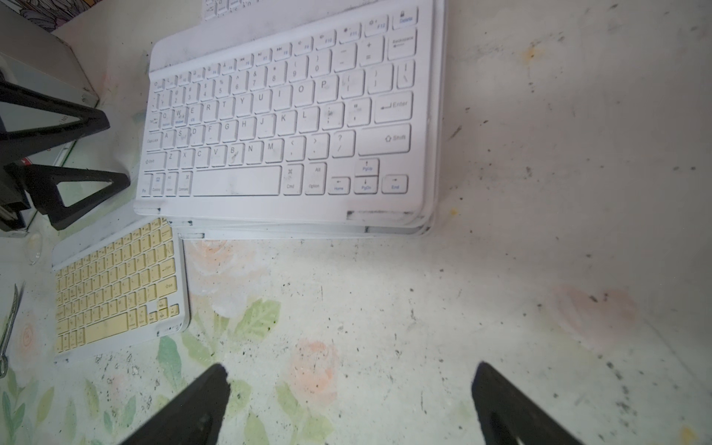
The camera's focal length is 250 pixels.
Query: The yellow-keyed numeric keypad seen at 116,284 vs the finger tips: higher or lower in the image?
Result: higher
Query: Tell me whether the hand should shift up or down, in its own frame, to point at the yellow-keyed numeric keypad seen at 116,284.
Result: down
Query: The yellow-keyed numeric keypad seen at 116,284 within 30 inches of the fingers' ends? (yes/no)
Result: yes
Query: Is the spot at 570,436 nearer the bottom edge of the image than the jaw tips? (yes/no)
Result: yes
